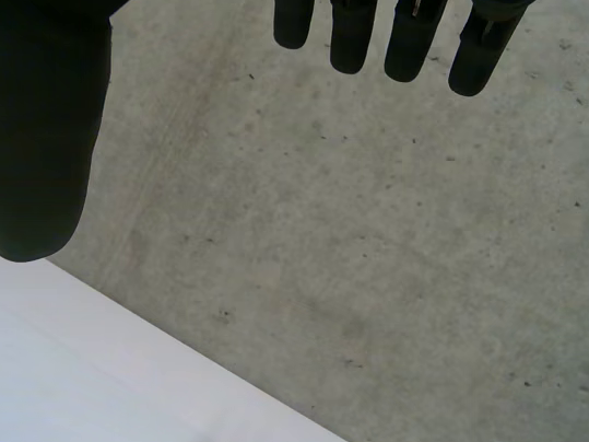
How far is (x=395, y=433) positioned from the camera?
657 millimetres

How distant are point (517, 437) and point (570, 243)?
11.31 inches

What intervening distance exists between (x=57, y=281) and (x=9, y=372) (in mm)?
253

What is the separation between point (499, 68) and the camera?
615 mm

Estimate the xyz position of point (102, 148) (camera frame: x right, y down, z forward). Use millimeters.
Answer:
(-320, -121, 698)

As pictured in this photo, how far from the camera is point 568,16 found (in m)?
0.60

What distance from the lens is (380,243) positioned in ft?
2.12

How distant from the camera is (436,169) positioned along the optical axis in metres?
0.63

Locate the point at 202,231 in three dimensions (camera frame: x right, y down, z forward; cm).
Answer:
(-14.6, 1.6, 68.2)

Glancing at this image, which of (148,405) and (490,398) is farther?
(490,398)

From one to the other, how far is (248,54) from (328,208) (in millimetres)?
269

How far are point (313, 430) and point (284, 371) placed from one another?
9.3cm

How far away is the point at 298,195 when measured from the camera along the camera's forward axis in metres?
0.66

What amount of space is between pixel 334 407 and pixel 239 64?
0.55 metres

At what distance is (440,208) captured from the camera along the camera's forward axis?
24.97 inches

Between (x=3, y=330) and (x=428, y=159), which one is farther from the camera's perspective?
(x=428, y=159)

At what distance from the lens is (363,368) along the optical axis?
25.95 inches

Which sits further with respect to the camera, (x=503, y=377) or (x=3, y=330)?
(x=503, y=377)

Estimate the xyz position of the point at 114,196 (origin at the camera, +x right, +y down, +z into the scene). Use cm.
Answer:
(-29.9, -4.1, 69.9)

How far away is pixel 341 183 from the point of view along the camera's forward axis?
0.65 metres

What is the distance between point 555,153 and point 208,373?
1.939 ft
